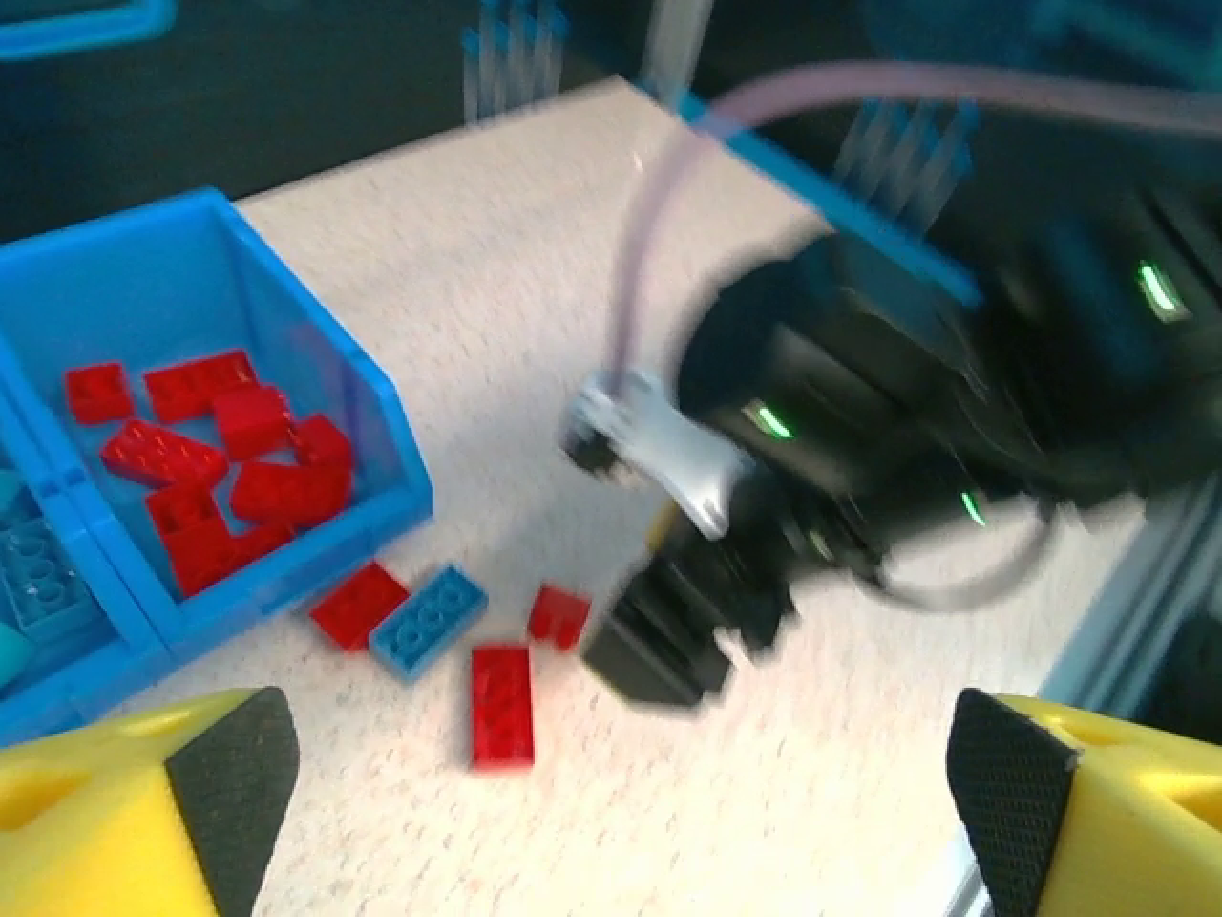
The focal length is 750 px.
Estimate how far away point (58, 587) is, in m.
0.389
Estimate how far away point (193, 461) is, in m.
0.444
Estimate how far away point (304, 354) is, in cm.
45.2
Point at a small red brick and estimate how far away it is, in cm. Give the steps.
Pixel: (558, 616)
Opposite edges: (547, 644), (568, 591)
Apparent size = sqrt((568 - 547)^2 + (644 - 591)^2) = 57 px
True size: about 3.4 cm
Depth = focal length * true size / apparent size = 750 * 3.4 / 57 = 44.7 cm
